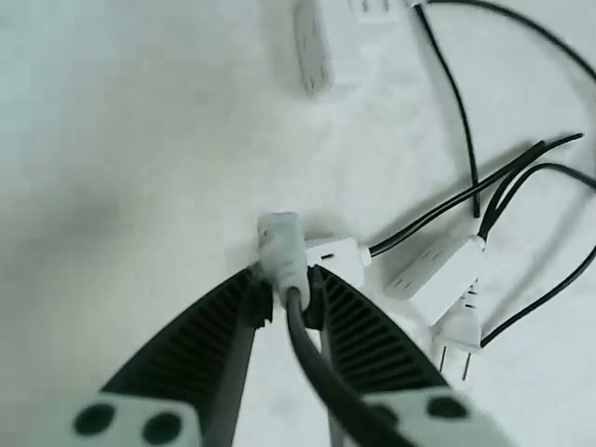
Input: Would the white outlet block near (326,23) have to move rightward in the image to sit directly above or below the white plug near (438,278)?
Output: Yes.
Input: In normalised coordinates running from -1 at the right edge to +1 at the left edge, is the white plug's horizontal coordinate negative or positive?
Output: Negative.
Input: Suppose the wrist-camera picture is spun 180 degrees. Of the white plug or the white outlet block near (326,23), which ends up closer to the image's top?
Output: The white plug.
